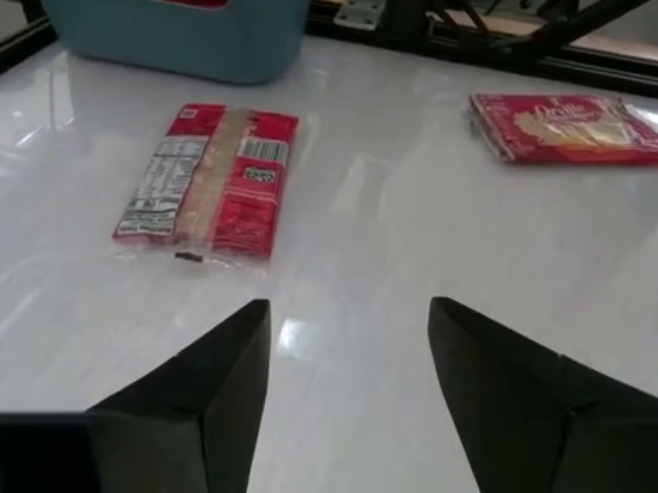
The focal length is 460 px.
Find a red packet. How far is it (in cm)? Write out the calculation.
Pixel: (543, 128)
Edges: (479, 128), (653, 131)
Span in the image = √((653 − 479)² + (131 − 128)²) = 174 px
True span ≈ 16.6 cm
Distance from the camera = focal length × true span ÷ span in the image = 460 × 16.6 ÷ 174 = 43.9 cm
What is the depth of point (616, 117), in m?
0.432
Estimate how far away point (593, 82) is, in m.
0.497
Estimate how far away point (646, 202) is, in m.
0.366
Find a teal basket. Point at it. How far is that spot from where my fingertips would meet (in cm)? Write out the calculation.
Where the fingertips would meet: pixel (348, 323), depth ≈ 11.0 cm
Teal basket: pixel (233, 42), depth ≈ 40.5 cm
Forward = object depth − fingertip depth = 40.5 − 11.0 = 29.5 cm
Right of the fingertips ≈ -7.5 cm
Down from the fingertips ≈ -19.8 cm
Straight-line distance = √(forward² + right² + down²) = √(29.5² + (-7.5)² + (-19.8)²) = 36.3 cm
